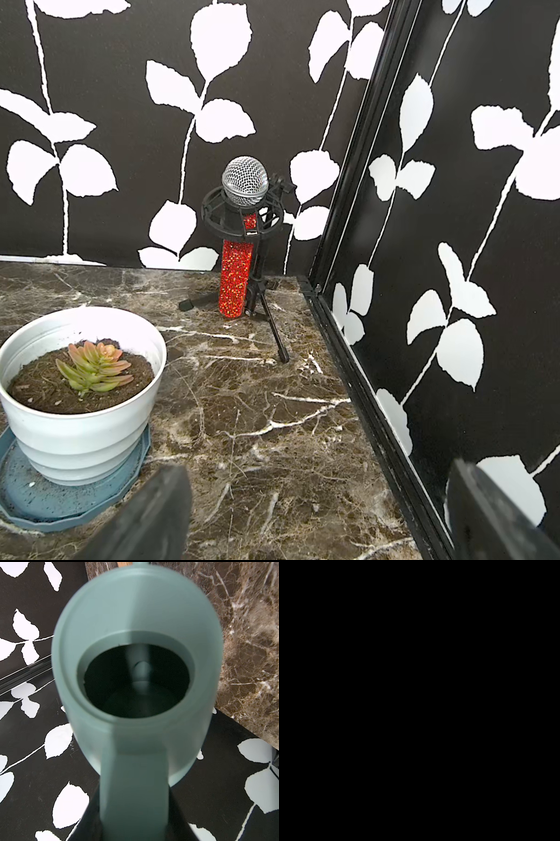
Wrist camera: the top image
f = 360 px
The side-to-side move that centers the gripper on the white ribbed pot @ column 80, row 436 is 187 millimetres left.
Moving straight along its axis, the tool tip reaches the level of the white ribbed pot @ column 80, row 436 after 140 millimetres.
